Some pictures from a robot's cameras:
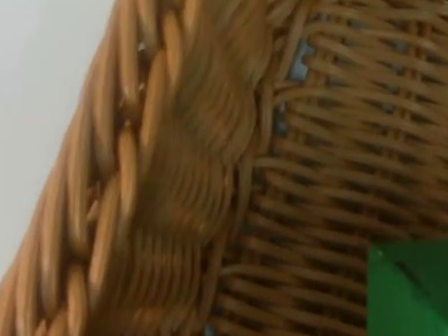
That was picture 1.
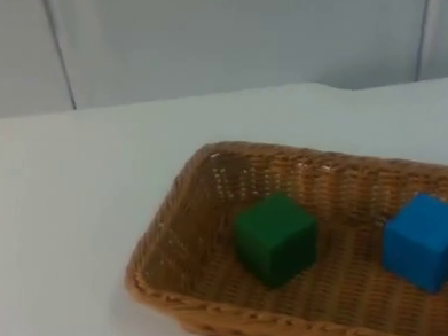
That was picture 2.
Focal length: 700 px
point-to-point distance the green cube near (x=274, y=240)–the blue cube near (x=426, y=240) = 0.115 metres
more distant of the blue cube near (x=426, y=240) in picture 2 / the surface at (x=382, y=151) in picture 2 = The surface at (x=382, y=151) in picture 2
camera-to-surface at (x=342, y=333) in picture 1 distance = 0.169 metres
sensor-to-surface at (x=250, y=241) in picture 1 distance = 0.172 metres
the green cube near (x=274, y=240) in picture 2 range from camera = 0.533 metres
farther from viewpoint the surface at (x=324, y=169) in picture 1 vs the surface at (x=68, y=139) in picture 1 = The surface at (x=324, y=169) in picture 1
